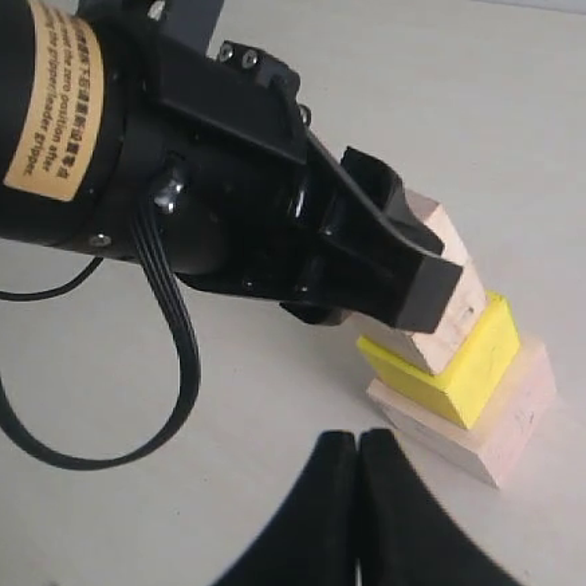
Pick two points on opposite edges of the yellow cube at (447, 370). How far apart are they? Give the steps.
Actual size ≈ 7.7 cm
Edges: (394, 389), (519, 346)
Size in the image = √((519 − 394)² + (389 − 346)²) = 132 px
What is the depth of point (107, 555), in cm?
51.7
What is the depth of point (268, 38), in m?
0.80
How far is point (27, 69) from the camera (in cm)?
16.6
